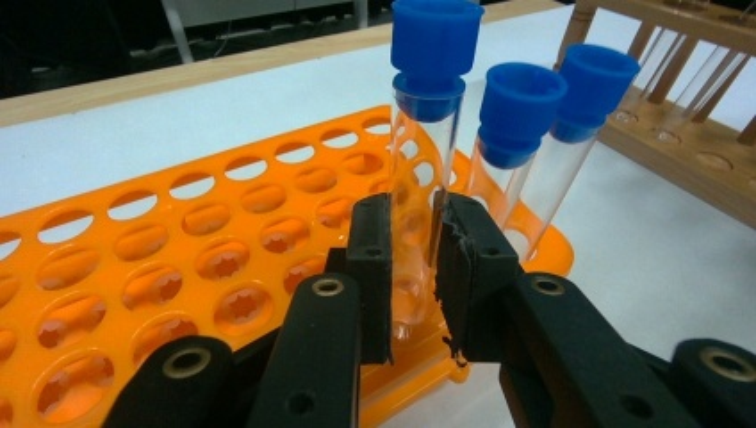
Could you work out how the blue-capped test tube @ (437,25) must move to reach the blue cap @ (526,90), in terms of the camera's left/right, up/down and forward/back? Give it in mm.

22 mm to the right, then 2 mm down, then 23 mm forward

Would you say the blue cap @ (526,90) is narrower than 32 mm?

yes

